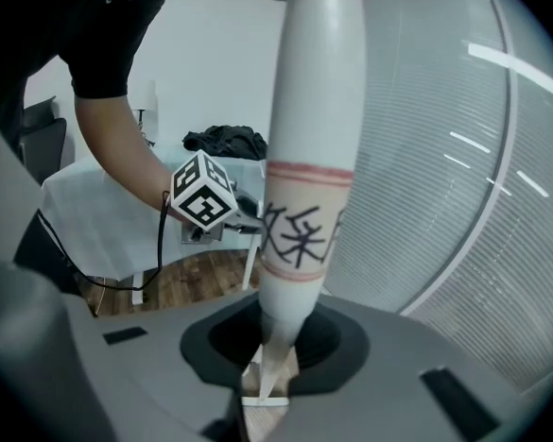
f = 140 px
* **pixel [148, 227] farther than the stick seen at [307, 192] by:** 361 mm
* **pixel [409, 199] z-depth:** 459 mm
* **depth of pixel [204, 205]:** 168 mm
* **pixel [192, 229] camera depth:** 242 mm
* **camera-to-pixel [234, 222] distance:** 227 mm
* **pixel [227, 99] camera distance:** 726 mm
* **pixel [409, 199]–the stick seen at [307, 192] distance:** 690 mm
